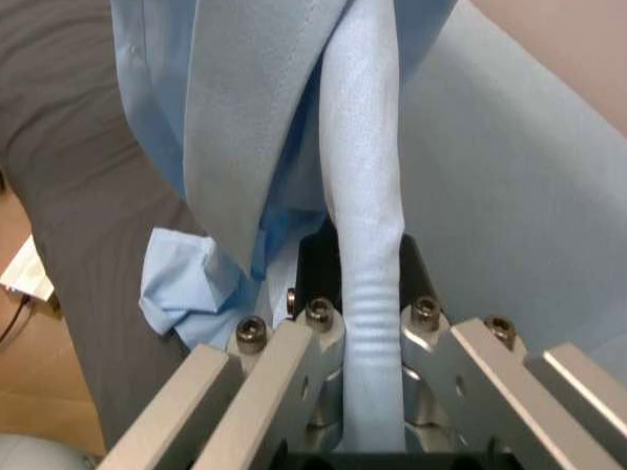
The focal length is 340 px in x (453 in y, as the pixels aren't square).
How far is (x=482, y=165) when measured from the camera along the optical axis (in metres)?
0.618

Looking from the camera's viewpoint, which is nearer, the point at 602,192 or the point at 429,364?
the point at 429,364

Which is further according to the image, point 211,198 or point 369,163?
point 211,198

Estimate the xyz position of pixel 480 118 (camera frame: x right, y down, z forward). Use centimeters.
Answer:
(29.5, -15.5, 59.8)

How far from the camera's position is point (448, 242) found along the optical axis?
72.3 centimetres

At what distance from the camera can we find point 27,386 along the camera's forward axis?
2.882ft

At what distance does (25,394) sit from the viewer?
87.0 centimetres

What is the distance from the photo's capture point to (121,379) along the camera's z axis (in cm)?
49.8

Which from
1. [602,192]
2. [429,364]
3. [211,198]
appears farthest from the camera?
[602,192]

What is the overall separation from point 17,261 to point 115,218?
0.645 m

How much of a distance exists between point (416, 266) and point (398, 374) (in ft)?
0.100

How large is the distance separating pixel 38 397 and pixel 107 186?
565 millimetres

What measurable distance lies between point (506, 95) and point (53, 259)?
2.638 feet

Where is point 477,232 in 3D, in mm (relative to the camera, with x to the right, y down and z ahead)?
(320, -4, 662)

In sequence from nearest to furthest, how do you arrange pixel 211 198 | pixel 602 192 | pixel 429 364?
1. pixel 429 364
2. pixel 211 198
3. pixel 602 192

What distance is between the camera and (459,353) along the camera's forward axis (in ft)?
0.256

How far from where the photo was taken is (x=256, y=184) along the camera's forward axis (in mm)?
130

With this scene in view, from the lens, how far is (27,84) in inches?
25.13

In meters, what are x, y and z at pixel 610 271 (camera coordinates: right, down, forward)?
(0.452, 0.041, 0.510)

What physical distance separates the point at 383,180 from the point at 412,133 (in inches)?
25.97

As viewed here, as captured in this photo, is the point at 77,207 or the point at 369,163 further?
the point at 77,207

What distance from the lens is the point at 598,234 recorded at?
20.21 inches
